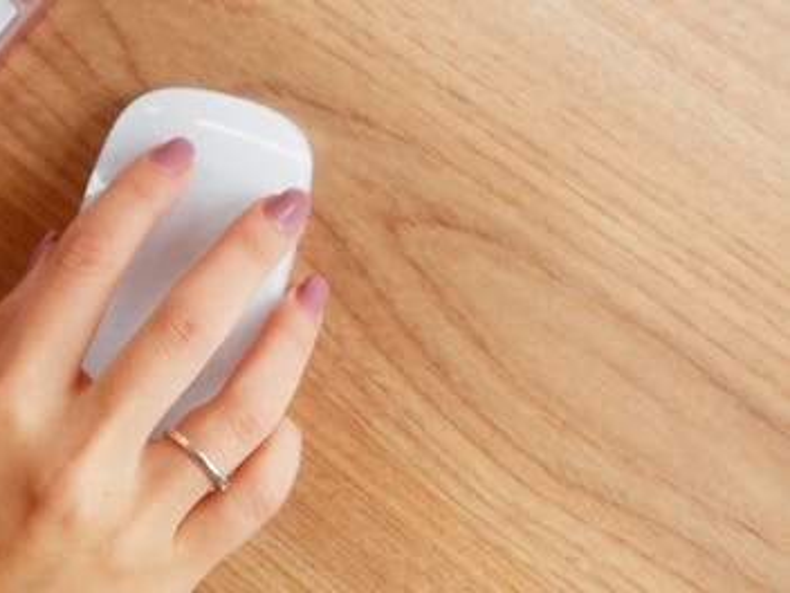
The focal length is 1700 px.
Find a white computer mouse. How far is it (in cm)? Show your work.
Pixel: (200, 214)
Opposite edges: (160, 430), (223, 97)
Span in the image = √((223 − 160)² + (430 − 97)²) = 339 px
Actual span ≈ 9.6 cm
Distance = focal length × actual span / span in the image = 1700 × 9.6 / 339 = 48.1 cm
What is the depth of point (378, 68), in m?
0.504
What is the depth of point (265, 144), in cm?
48.5
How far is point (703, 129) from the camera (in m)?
0.501
